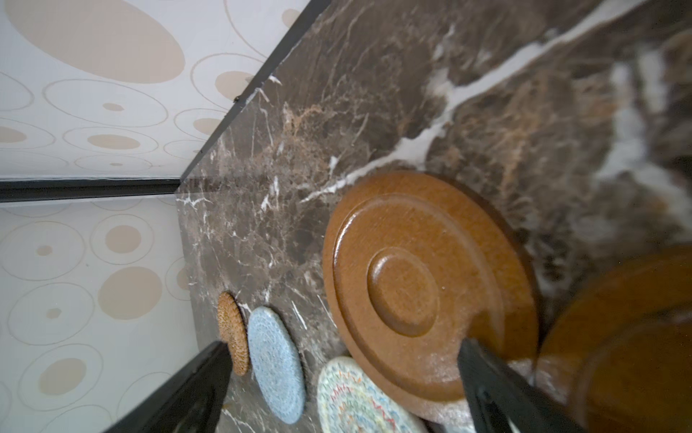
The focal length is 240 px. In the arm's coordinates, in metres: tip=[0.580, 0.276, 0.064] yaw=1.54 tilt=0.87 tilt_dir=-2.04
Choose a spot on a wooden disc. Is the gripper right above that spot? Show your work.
Wooden disc: pixel (426, 280)
Where the gripper would land: (397, 317)
Gap right in the image ≈ 0.014 m
Gap up in the image ≈ 0.022 m
Image right, in the arm's axes = (cos(yaw), sin(yaw)) = (cos(1.54), sin(1.54)) = (0.031, 1.000)
Image up, in the arm's axes = (-sin(yaw), cos(yaw)) = (-1.000, 0.031)
Move = gap right × image right + gap up × image up = 0.014 × (0.031, 1.000) + 0.022 × (-1.000, 0.031) = (-0.022, 0.015) m
New position = tip + move = (0.580, 0.276) + (-0.022, 0.015) = (0.558, 0.291) m
Length of the move = √((-0.022)² + 0.015²) = 0.027 m
Lined up (within 0.02 m)? 0.027 ≥ 0.02, so no
